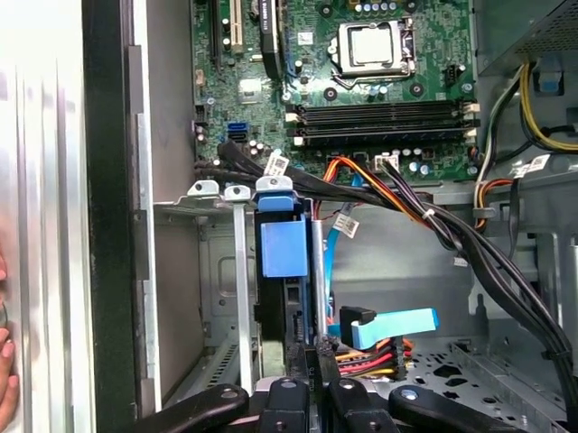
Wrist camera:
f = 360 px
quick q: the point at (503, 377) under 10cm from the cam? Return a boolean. False
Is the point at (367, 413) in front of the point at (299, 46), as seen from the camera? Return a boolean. True
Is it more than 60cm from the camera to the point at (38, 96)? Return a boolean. False
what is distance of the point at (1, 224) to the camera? About 33.7cm from the camera.
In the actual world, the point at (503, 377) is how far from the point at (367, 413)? They're about 20.6cm apart.
